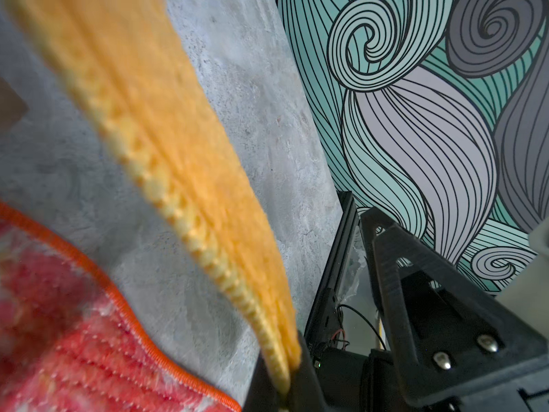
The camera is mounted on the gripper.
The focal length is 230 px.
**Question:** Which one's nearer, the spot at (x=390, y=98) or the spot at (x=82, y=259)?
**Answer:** the spot at (x=82, y=259)

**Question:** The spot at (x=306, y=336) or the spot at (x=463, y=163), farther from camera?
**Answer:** the spot at (x=463, y=163)

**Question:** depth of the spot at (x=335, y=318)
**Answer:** about 335 mm

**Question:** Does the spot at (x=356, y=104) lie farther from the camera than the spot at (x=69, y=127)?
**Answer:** yes

